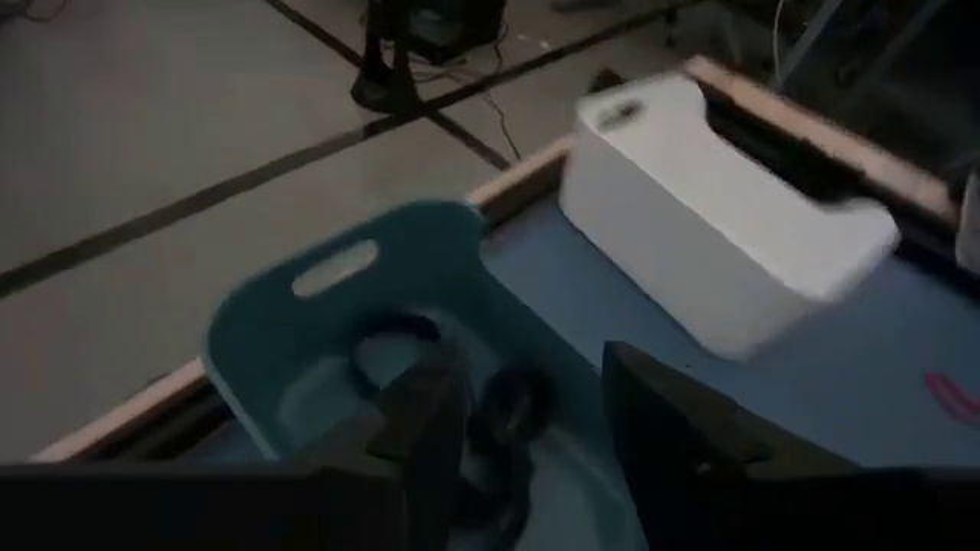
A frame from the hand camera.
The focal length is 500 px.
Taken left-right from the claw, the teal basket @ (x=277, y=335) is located one hundred nine millimetres left.
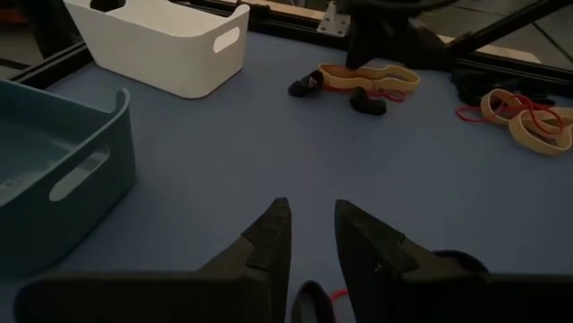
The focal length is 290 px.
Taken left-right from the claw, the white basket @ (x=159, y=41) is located one hundred forty-eight millimetres left.
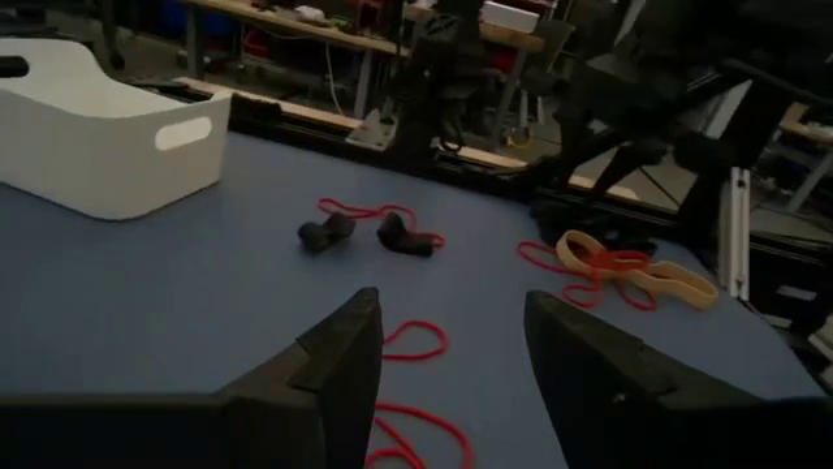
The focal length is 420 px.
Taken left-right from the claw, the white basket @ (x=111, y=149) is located two hundred sixteen millimetres left.
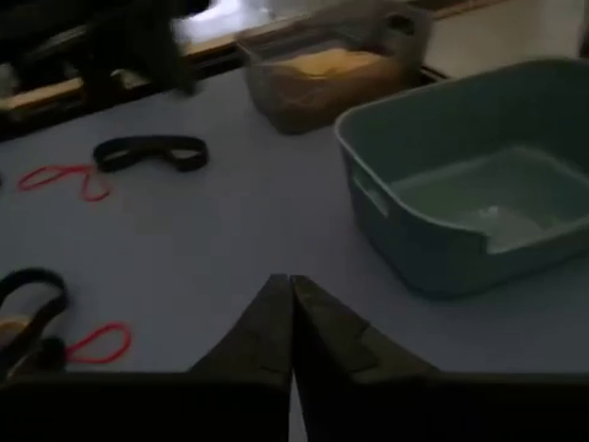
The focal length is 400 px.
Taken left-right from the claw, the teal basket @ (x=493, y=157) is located one hundred ninety-seven millimetres right.
